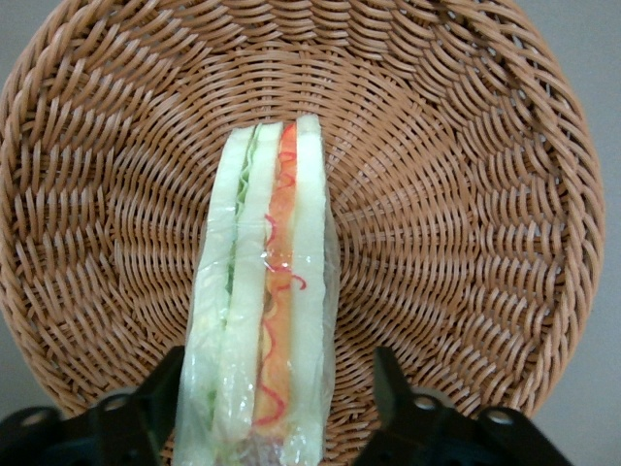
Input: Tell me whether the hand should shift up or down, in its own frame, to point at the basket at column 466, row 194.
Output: up
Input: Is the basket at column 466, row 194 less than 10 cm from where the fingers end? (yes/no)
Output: no
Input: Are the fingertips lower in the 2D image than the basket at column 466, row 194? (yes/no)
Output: yes
